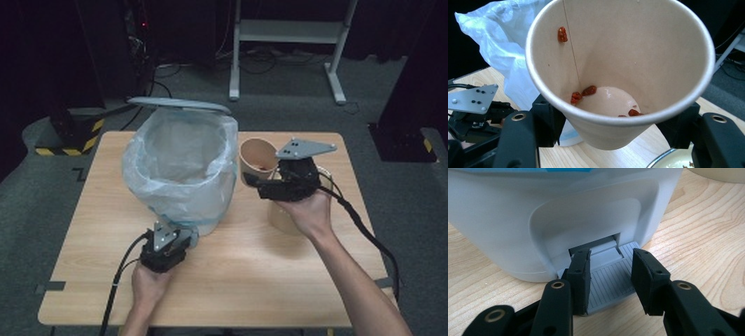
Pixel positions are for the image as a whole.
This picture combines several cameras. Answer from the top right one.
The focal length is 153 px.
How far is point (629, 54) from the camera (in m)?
0.110
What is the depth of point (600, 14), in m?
0.090
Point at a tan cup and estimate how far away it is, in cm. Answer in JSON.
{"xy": [623, 70], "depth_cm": 12.8}
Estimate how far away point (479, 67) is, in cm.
135.5
